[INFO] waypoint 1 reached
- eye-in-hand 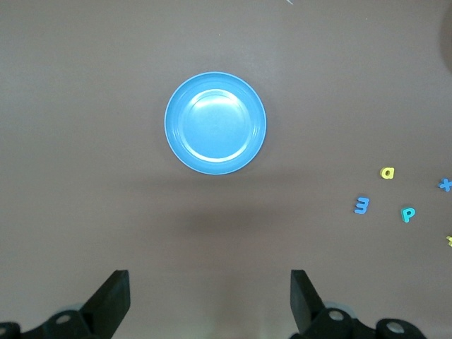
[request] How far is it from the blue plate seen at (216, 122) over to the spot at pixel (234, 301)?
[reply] about 41.2 cm
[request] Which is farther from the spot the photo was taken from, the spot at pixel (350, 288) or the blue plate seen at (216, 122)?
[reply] the spot at pixel (350, 288)
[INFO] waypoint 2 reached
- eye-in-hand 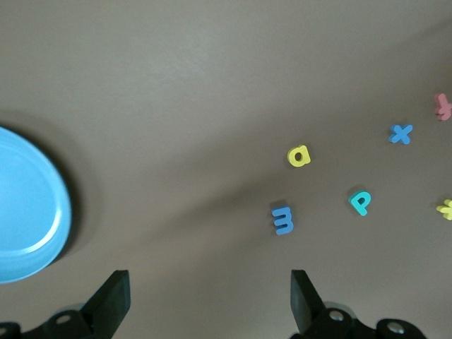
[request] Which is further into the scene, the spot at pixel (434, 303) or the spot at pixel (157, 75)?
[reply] the spot at pixel (434, 303)
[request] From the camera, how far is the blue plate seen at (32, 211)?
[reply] about 33.0 cm
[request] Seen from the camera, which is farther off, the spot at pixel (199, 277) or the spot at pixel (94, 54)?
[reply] the spot at pixel (199, 277)
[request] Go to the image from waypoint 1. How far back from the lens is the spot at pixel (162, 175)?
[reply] about 57.3 cm
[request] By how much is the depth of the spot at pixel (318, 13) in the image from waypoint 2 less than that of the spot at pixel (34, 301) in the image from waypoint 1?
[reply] 32.0 cm
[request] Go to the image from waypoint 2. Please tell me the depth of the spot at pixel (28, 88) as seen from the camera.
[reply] about 30.5 cm
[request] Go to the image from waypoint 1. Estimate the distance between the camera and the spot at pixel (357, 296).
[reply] about 63.5 cm
